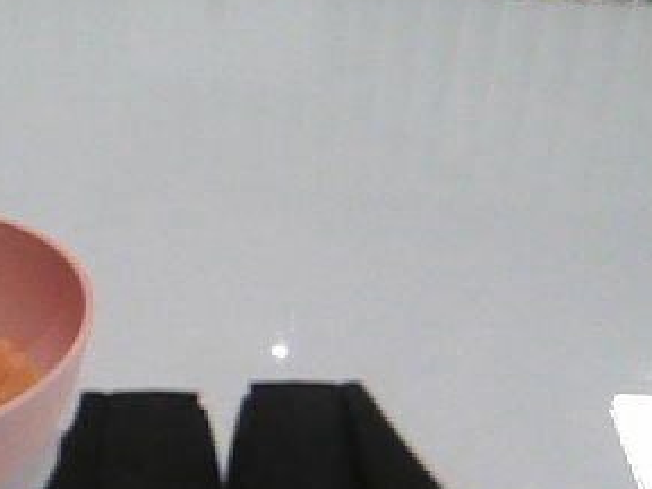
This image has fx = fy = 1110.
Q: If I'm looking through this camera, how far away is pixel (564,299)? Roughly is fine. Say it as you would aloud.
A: Fifty centimetres.
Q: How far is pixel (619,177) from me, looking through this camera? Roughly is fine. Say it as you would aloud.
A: Sixty-two centimetres.
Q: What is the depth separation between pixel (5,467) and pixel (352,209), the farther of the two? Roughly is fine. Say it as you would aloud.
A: Twenty-three centimetres.
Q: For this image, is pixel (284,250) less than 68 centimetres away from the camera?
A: Yes.
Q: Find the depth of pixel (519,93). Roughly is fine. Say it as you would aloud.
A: Seventy-one centimetres.
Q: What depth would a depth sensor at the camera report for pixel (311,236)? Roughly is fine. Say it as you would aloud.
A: Fifty-three centimetres.
